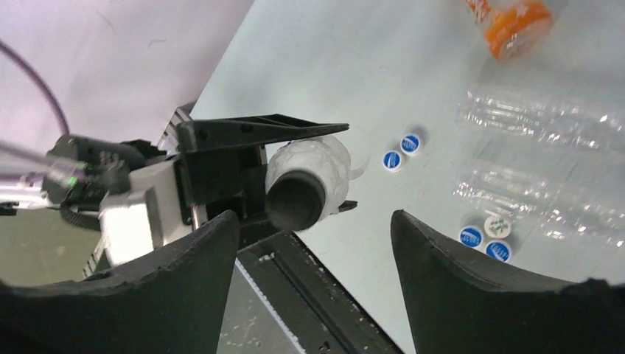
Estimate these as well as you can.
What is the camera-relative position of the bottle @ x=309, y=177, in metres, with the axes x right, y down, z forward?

-0.003, 0.000, 0.166

